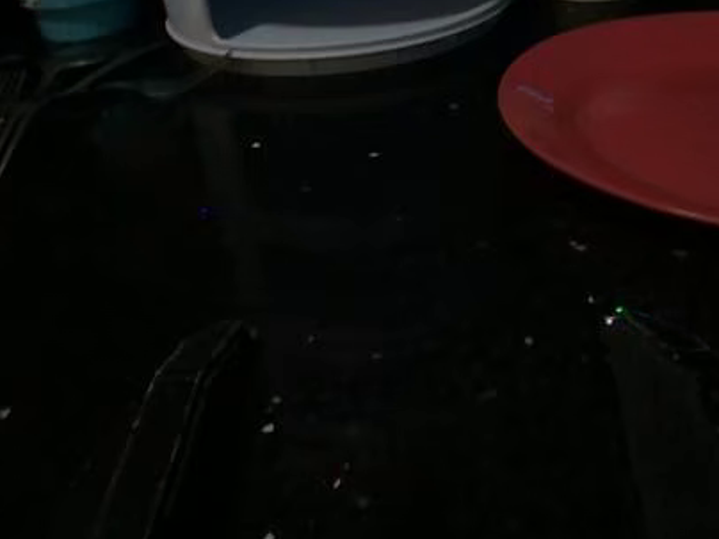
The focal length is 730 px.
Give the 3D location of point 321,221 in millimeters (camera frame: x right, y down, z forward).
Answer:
(-15, -19, 293)

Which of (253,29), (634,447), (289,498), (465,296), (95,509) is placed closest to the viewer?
(95,509)

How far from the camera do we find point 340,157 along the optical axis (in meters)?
0.336

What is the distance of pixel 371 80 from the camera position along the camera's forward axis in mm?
406

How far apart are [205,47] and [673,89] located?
0.265 meters

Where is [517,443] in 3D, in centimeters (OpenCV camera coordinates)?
(4.2, 4.6, 19.3)

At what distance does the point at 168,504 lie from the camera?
7.0 centimetres

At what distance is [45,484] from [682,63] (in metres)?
0.344

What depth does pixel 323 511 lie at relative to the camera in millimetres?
184

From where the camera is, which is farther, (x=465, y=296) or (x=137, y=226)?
(x=137, y=226)

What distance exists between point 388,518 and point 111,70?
359 millimetres

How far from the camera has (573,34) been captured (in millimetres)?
384

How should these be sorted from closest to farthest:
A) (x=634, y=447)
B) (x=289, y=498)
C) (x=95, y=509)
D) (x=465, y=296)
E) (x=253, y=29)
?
(x=95, y=509)
(x=634, y=447)
(x=289, y=498)
(x=465, y=296)
(x=253, y=29)

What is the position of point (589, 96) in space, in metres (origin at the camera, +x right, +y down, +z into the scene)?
(0.112, -0.083, 0.345)

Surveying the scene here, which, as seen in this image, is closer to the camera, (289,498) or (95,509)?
(95,509)

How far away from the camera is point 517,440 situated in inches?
7.63

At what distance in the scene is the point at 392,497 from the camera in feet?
0.607

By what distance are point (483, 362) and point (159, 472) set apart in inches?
6.15

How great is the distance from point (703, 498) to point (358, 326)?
0.166 metres

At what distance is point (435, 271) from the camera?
0.257 metres

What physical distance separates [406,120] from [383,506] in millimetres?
221

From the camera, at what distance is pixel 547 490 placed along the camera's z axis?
0.590 feet

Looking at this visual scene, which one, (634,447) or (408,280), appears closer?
(634,447)
